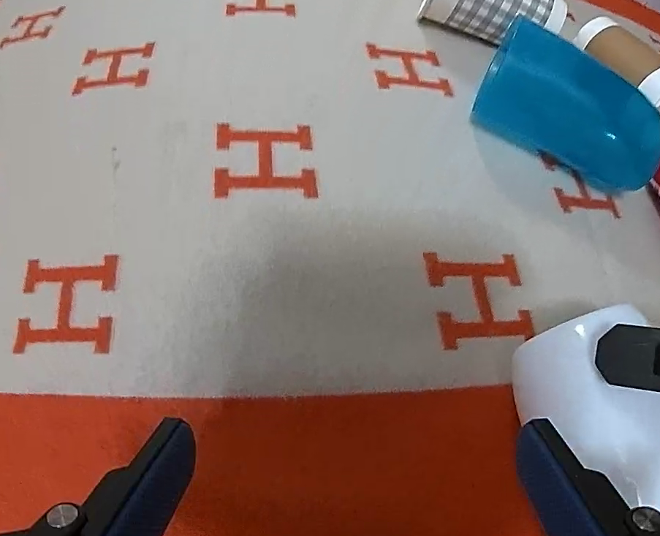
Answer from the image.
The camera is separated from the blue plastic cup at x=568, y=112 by 8 inches.
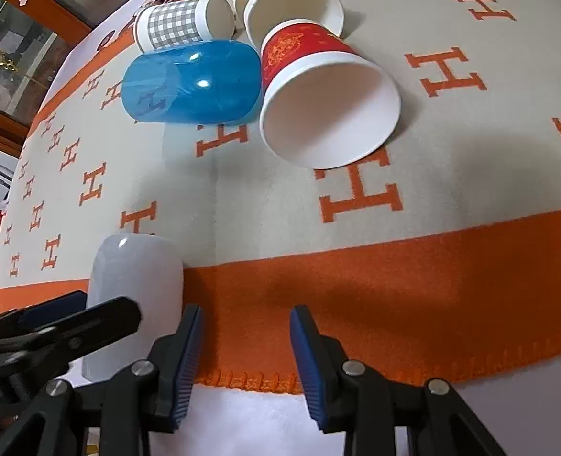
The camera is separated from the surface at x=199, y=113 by 7 inches.
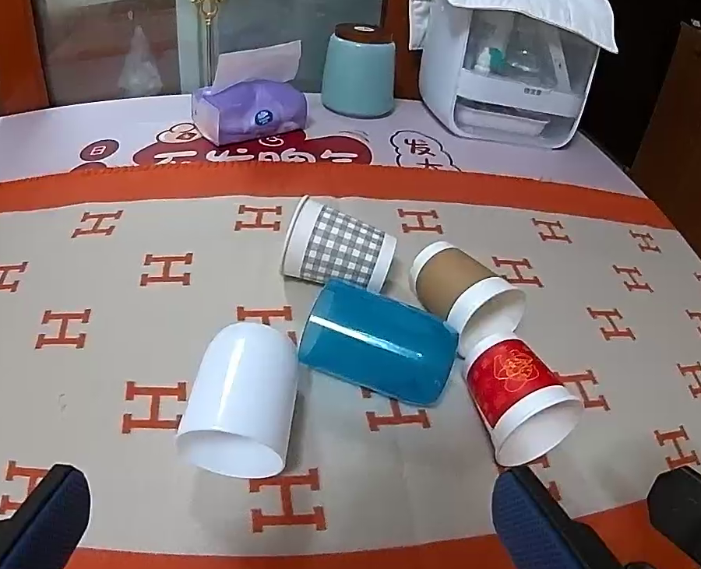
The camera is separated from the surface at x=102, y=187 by 20 inches.
